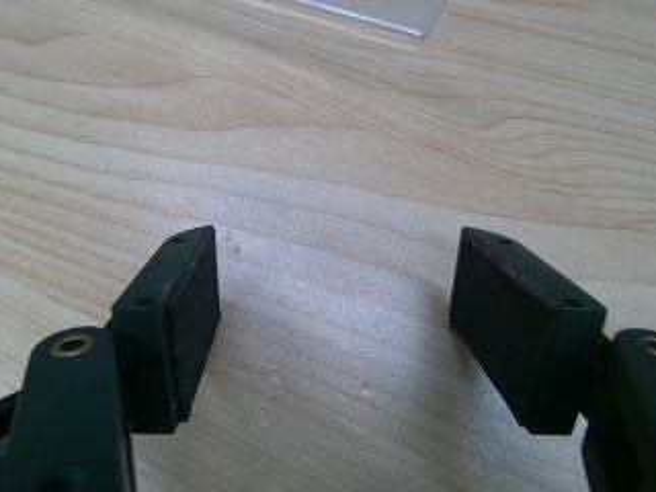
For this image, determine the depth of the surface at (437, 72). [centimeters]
15.3
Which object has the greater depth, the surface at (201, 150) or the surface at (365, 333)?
surface at (201, 150)
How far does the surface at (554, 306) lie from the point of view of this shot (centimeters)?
6.8
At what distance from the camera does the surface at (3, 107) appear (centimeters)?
13.7
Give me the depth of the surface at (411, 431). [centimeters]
10.0
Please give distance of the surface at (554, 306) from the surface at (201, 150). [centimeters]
10.4
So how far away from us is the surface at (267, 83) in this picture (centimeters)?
14.7
